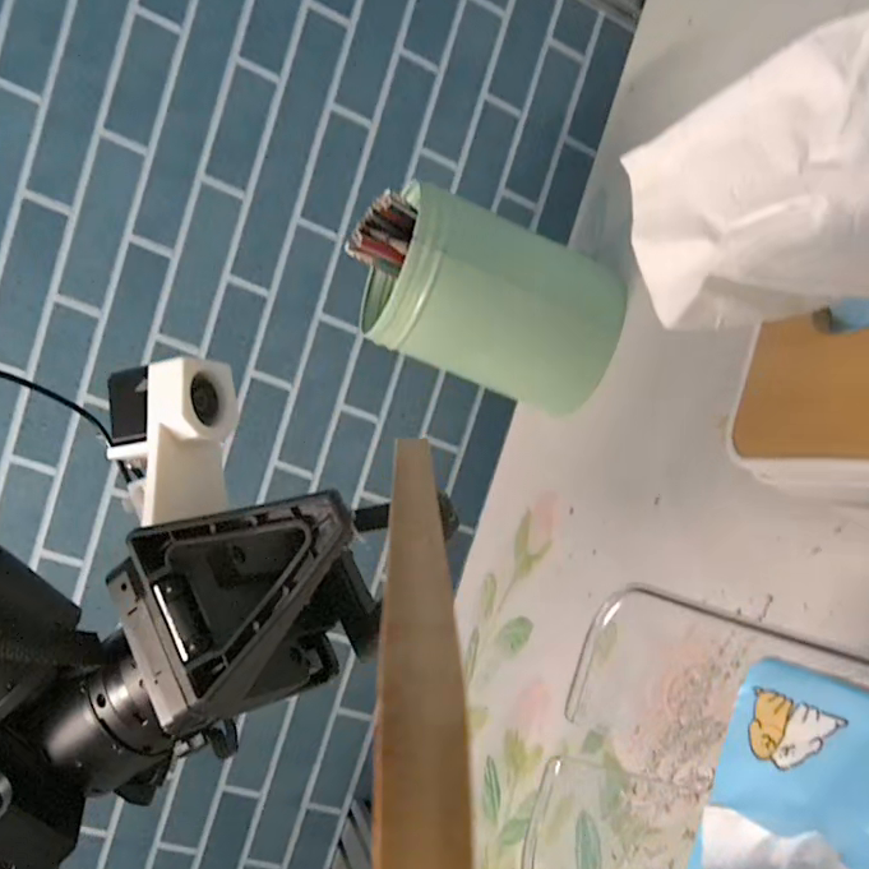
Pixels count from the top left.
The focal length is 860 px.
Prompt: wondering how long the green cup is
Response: About 6.0 inches

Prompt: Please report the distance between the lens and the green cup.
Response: About 21.8 inches

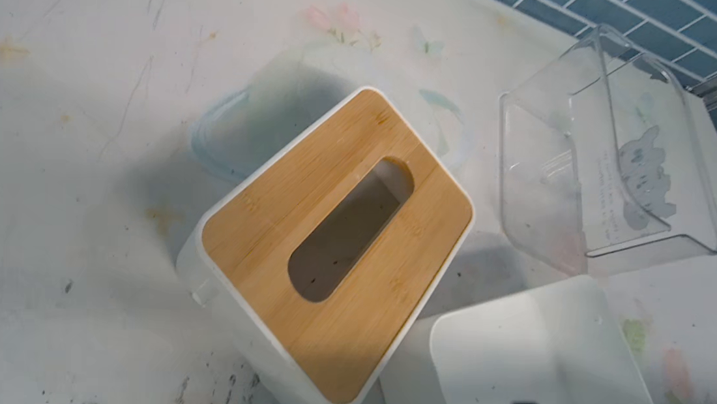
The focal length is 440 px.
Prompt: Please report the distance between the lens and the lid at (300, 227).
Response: About 9.6 inches

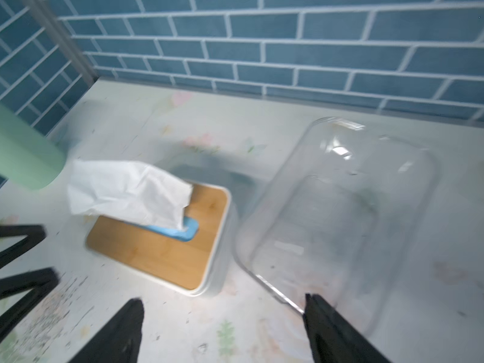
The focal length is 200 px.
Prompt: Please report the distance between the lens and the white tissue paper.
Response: About 8.4 inches

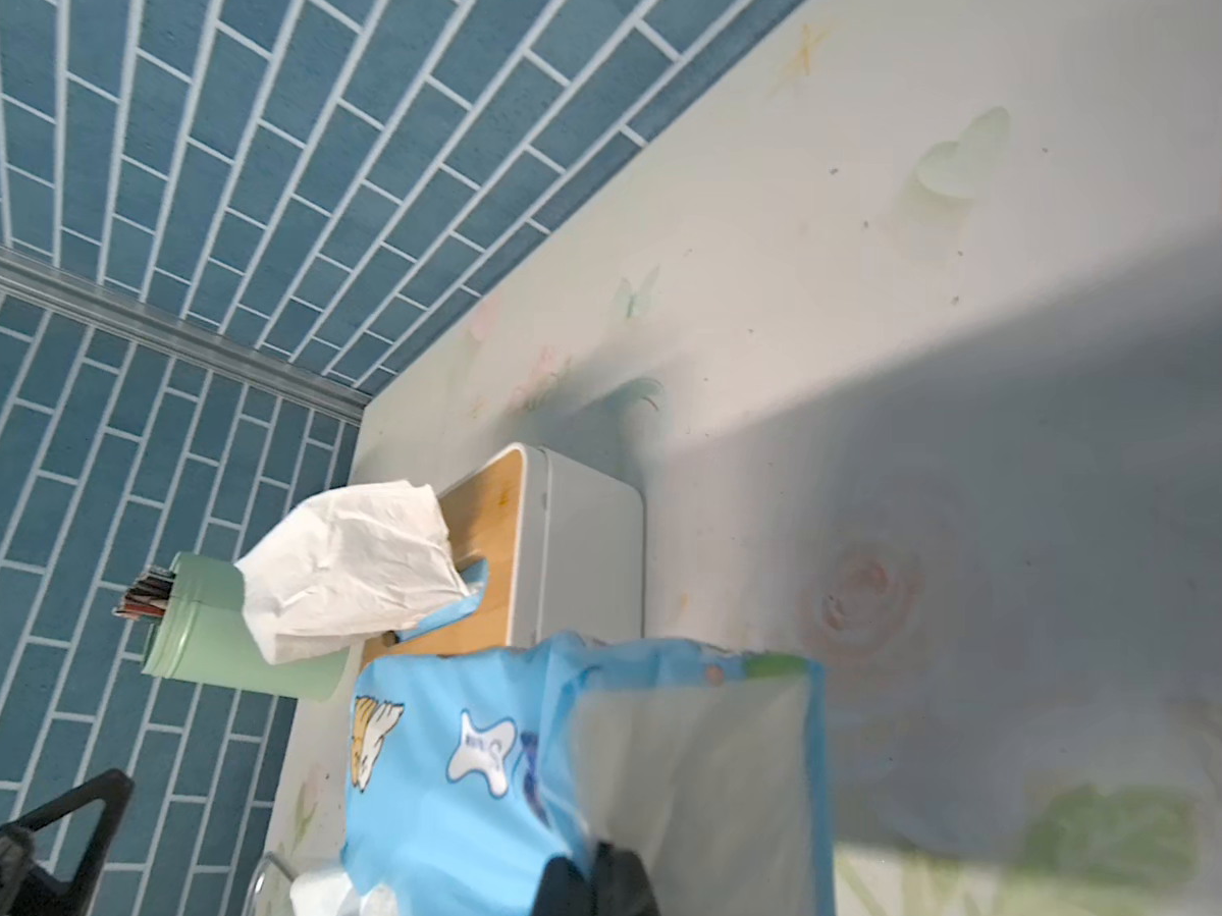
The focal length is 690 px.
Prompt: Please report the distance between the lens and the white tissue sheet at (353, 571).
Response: About 13.1 inches

